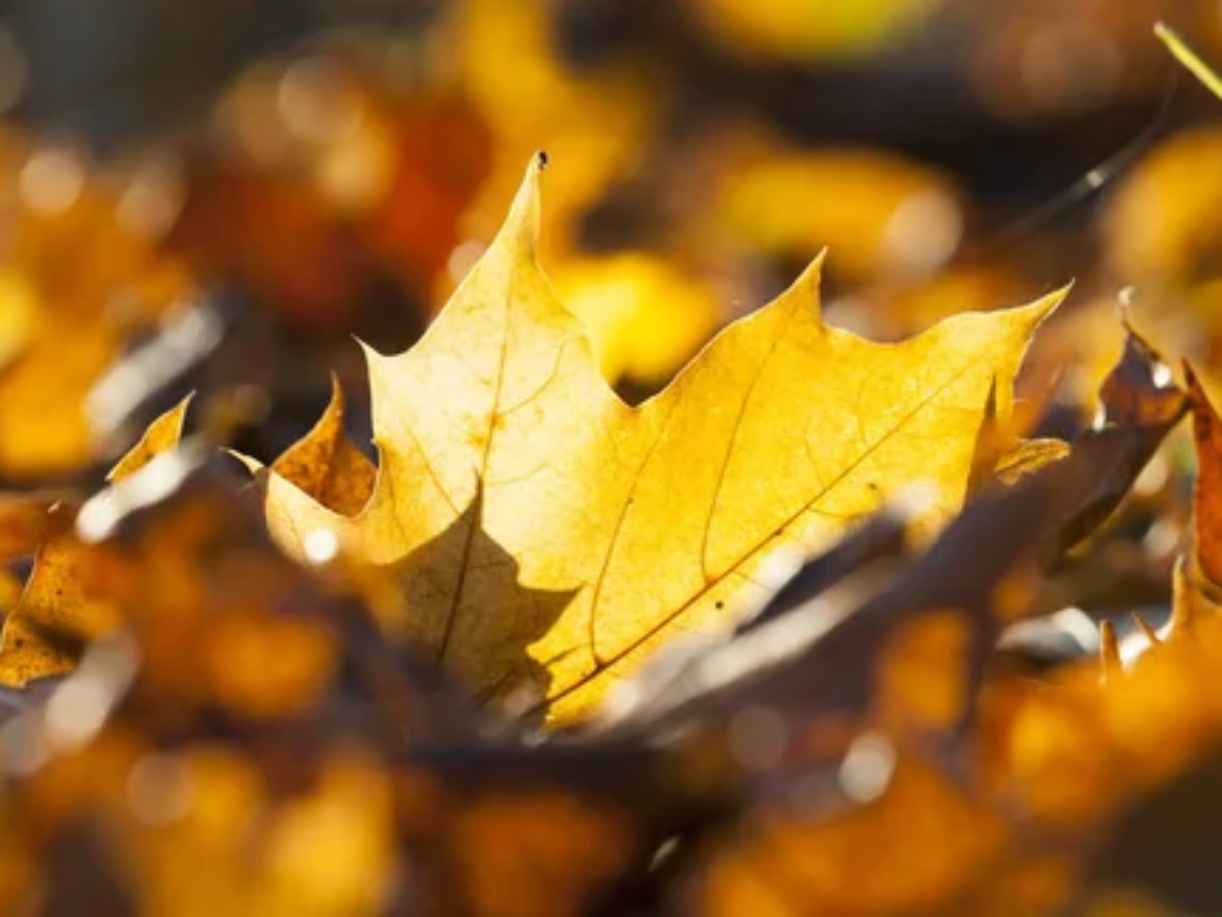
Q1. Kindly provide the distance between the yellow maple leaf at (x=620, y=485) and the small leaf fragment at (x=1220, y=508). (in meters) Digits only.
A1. 0.087

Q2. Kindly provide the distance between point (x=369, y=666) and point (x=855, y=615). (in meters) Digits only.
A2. 0.055

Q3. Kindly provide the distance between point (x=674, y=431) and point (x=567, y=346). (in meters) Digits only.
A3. 0.018

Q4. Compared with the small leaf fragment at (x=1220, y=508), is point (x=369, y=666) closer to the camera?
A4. Yes

